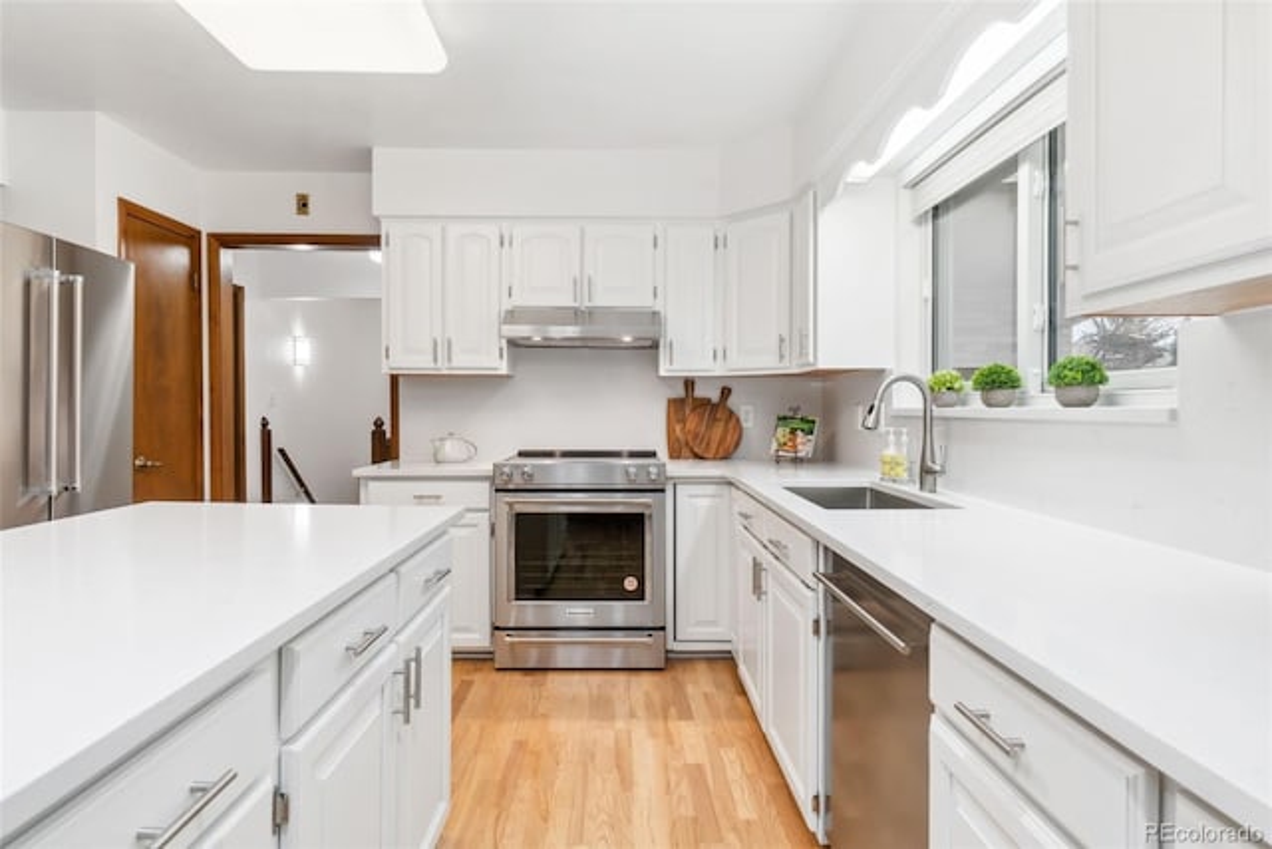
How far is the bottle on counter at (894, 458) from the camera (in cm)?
235.5
